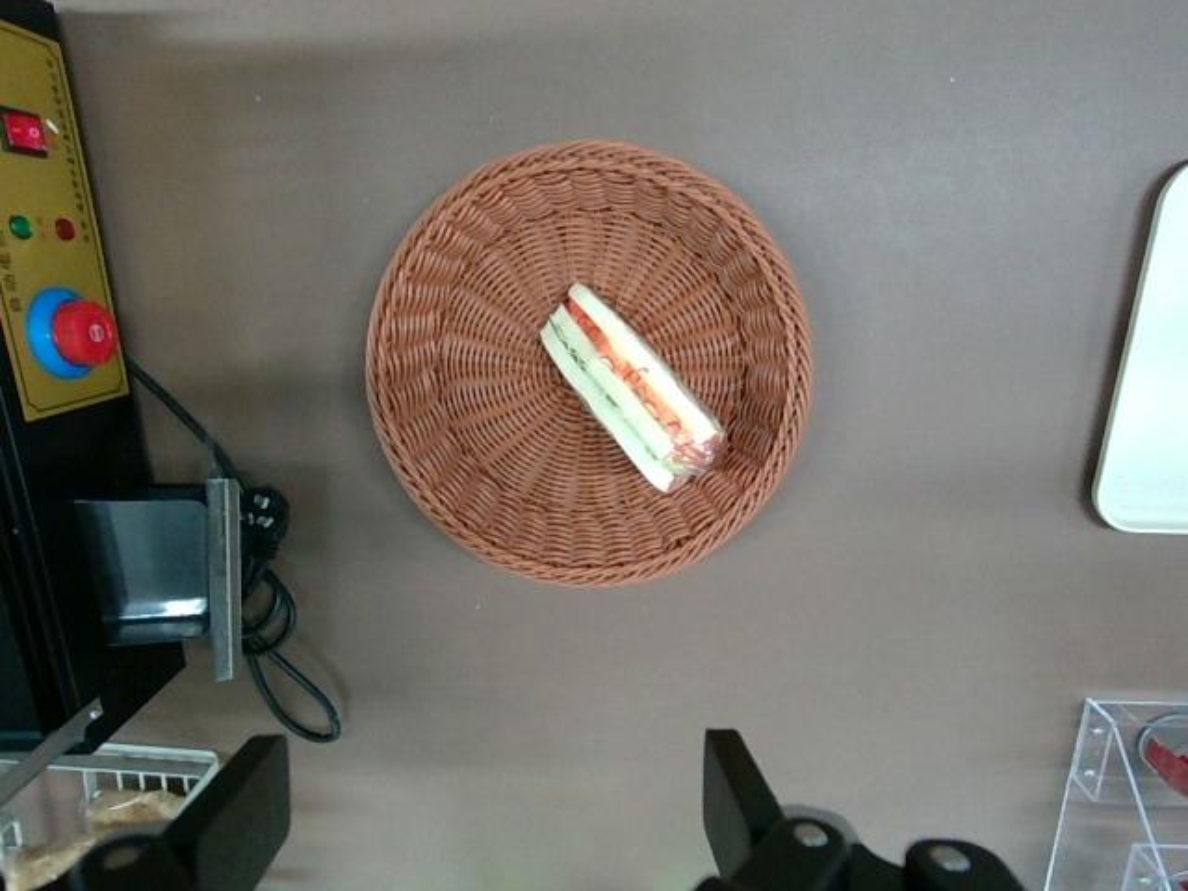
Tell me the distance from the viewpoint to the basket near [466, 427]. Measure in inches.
About 20.8 inches
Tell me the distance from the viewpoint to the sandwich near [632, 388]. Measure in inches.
About 17.0 inches
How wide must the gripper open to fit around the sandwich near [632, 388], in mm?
About 53 millimeters
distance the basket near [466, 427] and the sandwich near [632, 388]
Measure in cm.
About 15.2 centimeters
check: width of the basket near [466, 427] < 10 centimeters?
Nope
